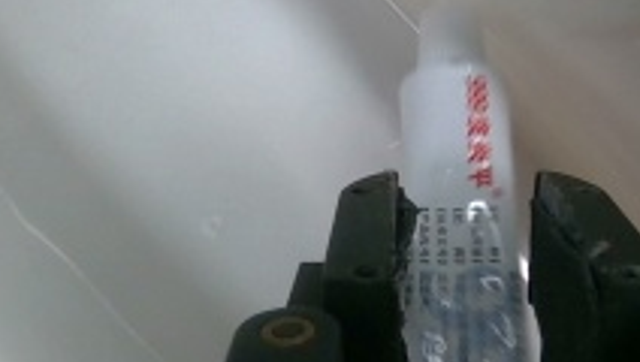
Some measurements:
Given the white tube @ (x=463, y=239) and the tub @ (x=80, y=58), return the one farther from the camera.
the tub
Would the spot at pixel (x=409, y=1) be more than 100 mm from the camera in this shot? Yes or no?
yes
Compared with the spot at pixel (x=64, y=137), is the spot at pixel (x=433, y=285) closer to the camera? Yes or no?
yes
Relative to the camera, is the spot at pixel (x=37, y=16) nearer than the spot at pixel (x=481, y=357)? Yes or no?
no
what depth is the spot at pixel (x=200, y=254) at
178 mm
